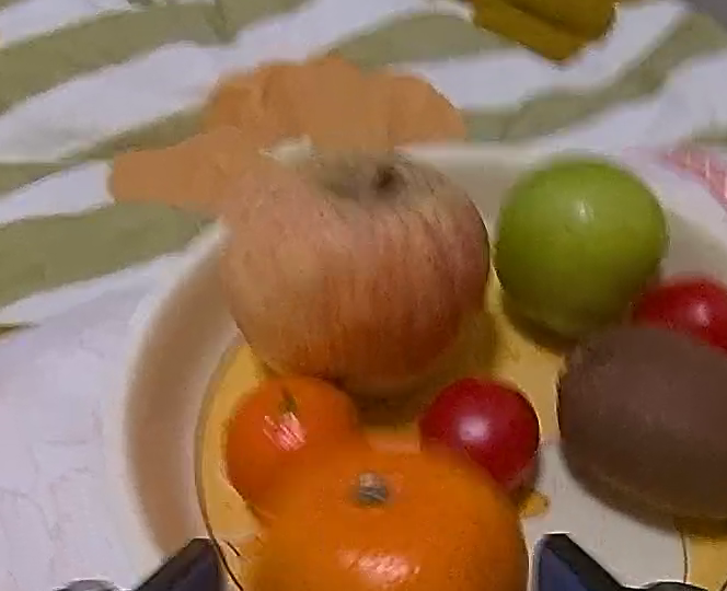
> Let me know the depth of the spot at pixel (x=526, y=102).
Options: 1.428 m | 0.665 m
0.665 m
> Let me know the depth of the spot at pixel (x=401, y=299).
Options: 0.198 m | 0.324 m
0.198 m
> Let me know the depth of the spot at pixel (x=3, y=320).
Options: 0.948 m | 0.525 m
0.525 m
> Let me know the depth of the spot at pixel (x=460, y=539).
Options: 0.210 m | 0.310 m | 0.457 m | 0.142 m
0.142 m
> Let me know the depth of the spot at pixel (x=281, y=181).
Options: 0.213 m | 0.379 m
0.213 m
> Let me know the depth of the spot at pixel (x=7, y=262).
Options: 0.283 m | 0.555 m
0.555 m
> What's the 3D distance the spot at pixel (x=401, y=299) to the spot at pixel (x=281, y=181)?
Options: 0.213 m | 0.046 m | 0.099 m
0.046 m
